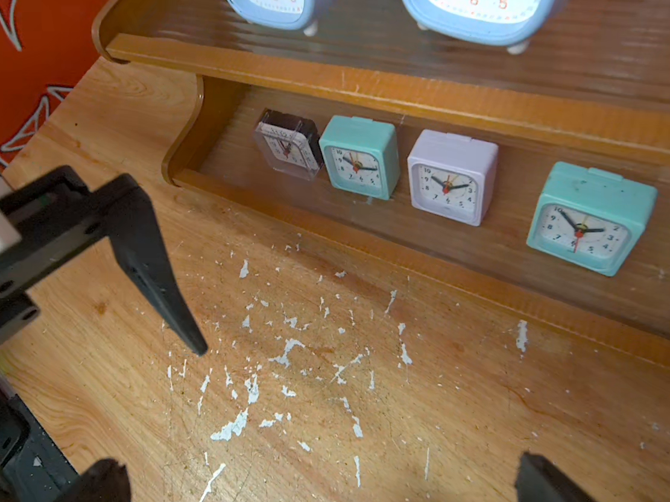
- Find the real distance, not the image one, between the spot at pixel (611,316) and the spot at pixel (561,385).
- 6.0 centimetres
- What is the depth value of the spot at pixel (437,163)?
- 30.8 centimetres
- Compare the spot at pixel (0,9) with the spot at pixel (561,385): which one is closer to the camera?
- the spot at pixel (561,385)
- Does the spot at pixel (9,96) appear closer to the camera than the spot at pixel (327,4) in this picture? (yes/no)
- no
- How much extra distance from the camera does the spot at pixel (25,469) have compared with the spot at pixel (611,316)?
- 8.1 centimetres
